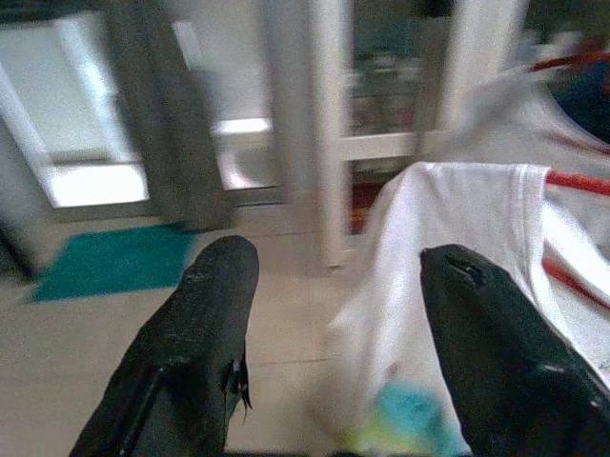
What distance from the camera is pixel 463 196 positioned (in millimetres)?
270

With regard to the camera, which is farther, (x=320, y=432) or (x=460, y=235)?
(x=320, y=432)

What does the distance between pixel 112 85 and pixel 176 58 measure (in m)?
0.174

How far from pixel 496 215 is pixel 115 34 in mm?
1002

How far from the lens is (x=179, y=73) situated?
3.291ft

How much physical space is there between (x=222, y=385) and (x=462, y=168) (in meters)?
0.247

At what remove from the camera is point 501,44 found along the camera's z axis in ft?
2.670

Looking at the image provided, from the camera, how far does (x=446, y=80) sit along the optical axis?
85.2 centimetres

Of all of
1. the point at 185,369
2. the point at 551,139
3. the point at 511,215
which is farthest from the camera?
the point at 551,139

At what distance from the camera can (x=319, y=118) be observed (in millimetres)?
870

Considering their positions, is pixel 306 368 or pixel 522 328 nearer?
pixel 522 328

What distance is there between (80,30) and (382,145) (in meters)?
0.866

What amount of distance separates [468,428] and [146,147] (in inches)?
44.90

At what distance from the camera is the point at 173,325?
0.065 metres

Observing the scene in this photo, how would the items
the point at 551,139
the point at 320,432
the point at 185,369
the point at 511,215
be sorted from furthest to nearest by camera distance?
the point at 320,432, the point at 551,139, the point at 511,215, the point at 185,369

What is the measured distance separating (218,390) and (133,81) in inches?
42.97

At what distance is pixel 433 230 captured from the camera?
0.296 m

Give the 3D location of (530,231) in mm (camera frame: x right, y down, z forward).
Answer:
(135, 2, 236)

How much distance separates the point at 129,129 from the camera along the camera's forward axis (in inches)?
40.87

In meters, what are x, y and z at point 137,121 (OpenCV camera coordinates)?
(-0.457, -0.285, 1.030)

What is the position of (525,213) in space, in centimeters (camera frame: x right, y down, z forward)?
(13.3, -0.9, 23.8)

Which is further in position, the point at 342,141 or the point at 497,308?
the point at 342,141

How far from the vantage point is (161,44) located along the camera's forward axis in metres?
0.954
